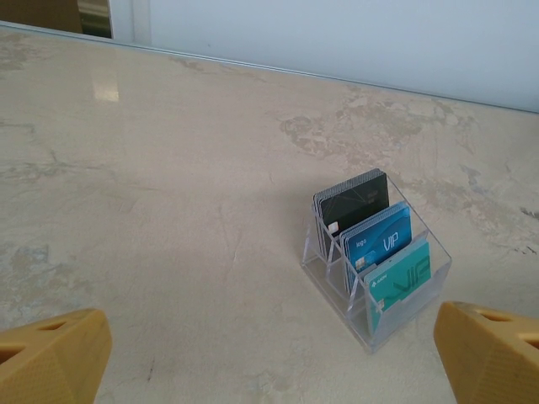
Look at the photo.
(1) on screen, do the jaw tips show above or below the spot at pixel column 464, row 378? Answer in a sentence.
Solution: The jaw tips appear above the spot at pixel column 464, row 378 in the picture.
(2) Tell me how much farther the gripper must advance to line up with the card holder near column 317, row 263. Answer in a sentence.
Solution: The forward offset of the card holder from the gripper's fingertips along the gripper's pointing direction is 7.2 in.
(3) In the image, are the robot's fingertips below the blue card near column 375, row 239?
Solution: Yes.
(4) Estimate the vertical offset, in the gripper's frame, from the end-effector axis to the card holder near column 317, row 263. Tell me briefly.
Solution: Move the gripper 4.6 in down.
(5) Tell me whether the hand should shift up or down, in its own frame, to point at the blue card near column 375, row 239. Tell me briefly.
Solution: It's down.
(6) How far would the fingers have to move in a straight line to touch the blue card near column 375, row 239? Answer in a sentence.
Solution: The blue card near column 375, row 239 sits 8.2 in from the gripper's fingertips.
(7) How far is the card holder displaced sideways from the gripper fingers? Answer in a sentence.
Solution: The off-center distance of the card holder from the gripper centerline is 1.8 in right.
